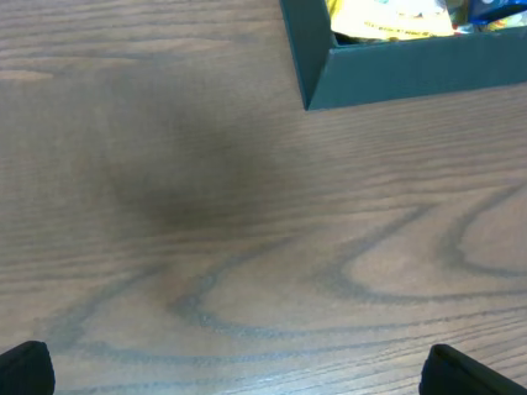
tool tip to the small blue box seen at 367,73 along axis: 0.241 m
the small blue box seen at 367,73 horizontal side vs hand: Right
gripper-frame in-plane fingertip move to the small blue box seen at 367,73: Right 0.097 m, up 0.042 m
